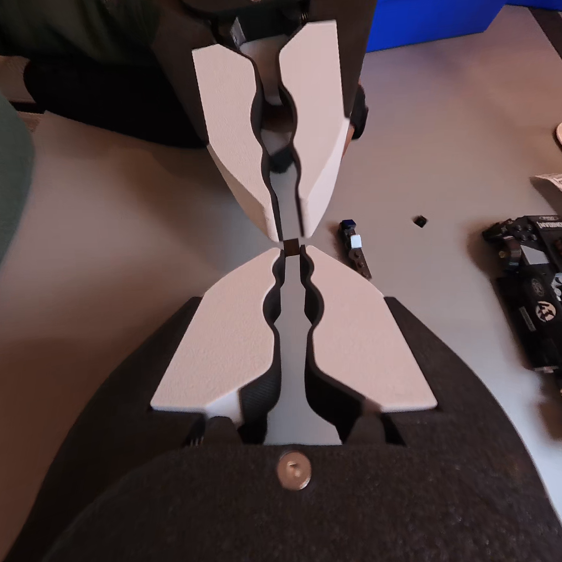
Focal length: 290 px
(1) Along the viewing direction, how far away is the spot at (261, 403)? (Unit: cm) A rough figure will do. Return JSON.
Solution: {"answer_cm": 7}
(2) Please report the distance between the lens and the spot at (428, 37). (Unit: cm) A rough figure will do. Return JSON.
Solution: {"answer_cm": 32}
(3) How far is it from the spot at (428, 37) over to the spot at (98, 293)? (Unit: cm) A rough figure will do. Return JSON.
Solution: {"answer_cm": 44}
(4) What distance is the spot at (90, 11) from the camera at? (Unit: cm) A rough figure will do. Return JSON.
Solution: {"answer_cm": 21}
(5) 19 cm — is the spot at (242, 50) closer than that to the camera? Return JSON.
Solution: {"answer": true}
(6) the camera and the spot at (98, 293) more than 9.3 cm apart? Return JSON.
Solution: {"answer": true}
